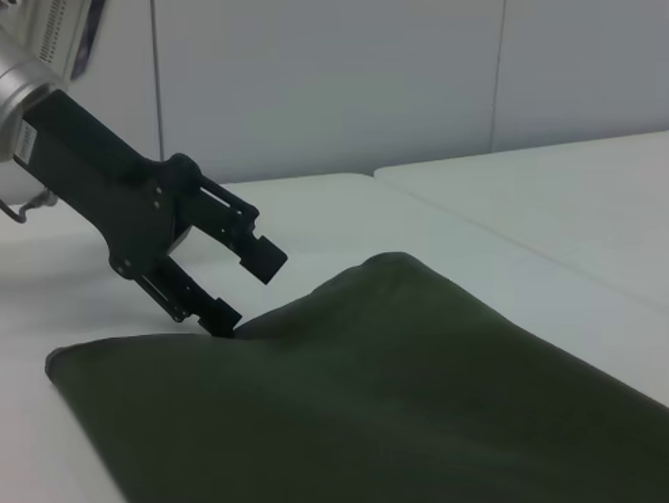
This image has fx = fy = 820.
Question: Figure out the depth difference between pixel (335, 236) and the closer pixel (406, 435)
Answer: Looks like 288 millimetres.

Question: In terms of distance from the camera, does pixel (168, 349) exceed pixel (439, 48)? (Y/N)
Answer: N.

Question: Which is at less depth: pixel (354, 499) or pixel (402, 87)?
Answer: The nearer one is pixel (354, 499).

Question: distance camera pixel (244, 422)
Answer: It's 376 millimetres away.

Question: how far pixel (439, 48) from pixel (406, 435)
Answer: Looks like 596 millimetres.

